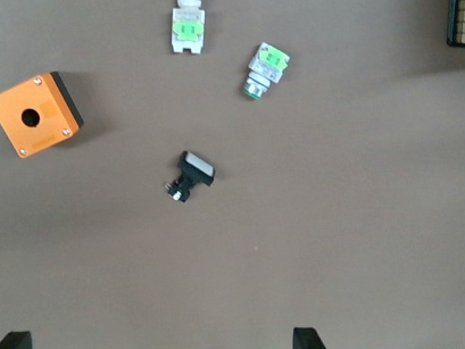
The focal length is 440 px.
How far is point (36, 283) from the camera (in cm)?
64.1
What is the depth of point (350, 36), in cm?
54.4
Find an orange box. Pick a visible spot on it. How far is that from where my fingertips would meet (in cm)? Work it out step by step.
Where the fingertips would meet: pixel (165, 339), depth ≈ 16.4 cm
Orange box: pixel (36, 111), depth ≈ 50.3 cm
Ahead = object depth − fingertip depth = 50.3 − 16.4 = 33.9 cm
Right of the fingertips ≈ -16.8 cm
Down from the fingertips ≈ -13.2 cm
Straight-line distance = √(ahead² + right² + down²) = √(33.9² + (-16.8)² + (-13.2)²) = 40.1 cm
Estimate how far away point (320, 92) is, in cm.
56.4
